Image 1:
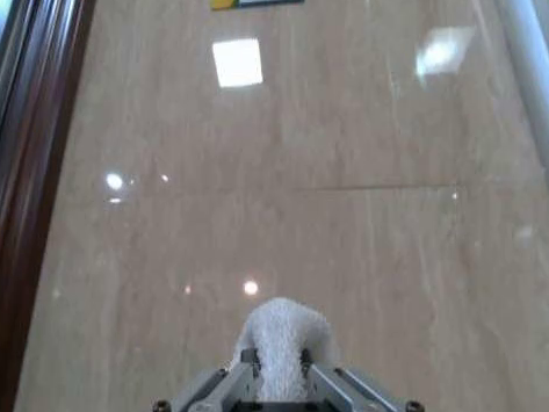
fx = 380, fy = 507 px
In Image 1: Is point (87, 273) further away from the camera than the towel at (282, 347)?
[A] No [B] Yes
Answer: B
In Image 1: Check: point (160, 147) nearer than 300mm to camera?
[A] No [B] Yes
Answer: A
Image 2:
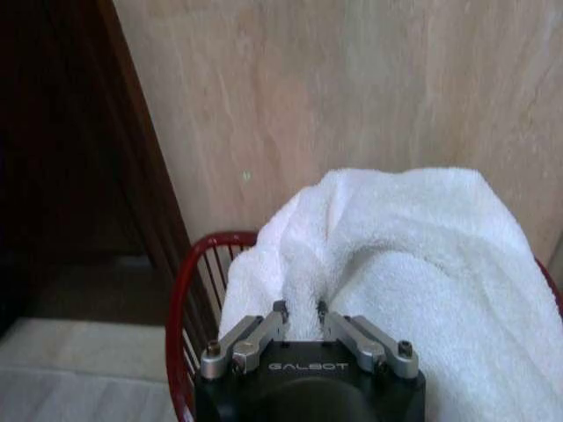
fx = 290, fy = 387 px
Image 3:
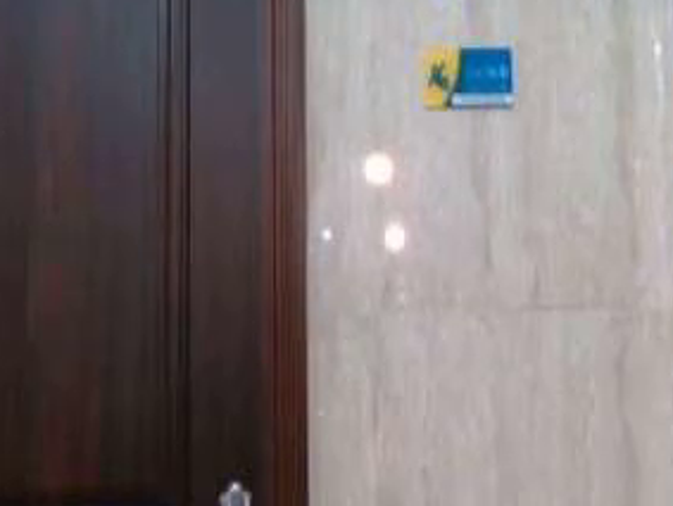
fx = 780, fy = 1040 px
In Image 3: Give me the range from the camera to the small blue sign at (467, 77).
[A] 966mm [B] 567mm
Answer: A
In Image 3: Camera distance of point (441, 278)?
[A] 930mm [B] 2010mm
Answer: A
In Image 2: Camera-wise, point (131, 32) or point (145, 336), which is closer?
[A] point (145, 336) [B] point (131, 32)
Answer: B
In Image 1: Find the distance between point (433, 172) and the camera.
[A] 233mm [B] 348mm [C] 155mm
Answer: B
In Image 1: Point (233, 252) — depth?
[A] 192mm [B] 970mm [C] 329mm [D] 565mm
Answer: C
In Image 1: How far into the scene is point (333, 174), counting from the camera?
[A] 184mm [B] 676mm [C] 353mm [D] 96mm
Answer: C
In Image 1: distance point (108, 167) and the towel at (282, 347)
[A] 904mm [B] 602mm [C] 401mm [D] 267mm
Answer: D
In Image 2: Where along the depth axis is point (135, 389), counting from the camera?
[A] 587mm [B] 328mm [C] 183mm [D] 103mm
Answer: A
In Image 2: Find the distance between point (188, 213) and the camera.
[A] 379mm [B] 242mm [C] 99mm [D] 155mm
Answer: A
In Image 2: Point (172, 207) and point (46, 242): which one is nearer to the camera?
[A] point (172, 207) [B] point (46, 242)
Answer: A
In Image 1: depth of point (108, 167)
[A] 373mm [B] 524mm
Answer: A
